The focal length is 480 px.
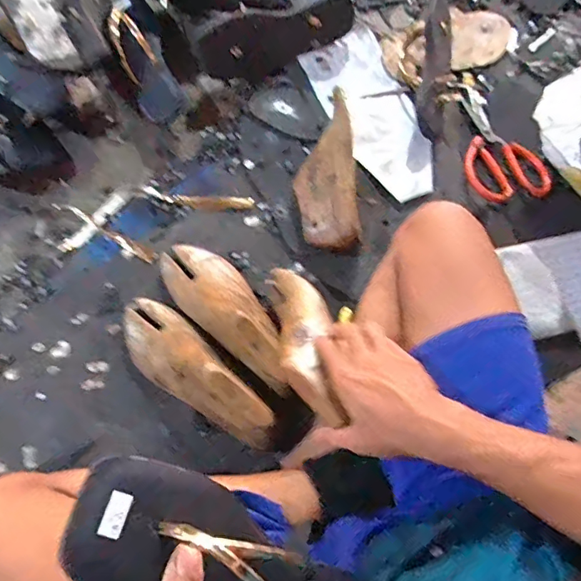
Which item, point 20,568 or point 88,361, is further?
point 88,361

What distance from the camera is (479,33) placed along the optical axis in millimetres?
781

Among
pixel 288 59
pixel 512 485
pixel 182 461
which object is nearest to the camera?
pixel 512 485

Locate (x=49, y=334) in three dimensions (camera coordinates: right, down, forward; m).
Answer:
(-0.307, 0.056, 0.599)

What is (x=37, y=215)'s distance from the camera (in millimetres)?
661

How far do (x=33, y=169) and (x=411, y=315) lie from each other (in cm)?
54.6

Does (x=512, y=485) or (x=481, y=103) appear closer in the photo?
(x=512, y=485)

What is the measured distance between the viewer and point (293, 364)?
0.49 metres

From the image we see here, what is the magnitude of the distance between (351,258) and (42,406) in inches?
16.88

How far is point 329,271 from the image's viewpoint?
637 millimetres

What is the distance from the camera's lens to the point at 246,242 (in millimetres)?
651

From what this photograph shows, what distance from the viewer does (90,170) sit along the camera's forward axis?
27.12 inches

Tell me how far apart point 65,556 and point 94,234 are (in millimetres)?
470

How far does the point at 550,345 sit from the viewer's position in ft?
2.01

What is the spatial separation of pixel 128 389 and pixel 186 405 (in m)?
0.08

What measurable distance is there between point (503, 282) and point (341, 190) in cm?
22.3

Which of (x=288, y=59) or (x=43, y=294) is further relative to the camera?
(x=288, y=59)

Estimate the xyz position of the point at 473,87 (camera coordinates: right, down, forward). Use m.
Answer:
(0.284, -0.315, 0.762)

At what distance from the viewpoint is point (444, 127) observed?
2.311 feet

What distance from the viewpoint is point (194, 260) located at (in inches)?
24.07

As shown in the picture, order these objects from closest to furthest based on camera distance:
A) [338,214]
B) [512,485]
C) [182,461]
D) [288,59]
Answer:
[512,485]
[182,461]
[338,214]
[288,59]

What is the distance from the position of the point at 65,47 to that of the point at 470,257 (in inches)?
22.72

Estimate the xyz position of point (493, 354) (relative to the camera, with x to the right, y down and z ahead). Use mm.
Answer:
(198, 63, 474)
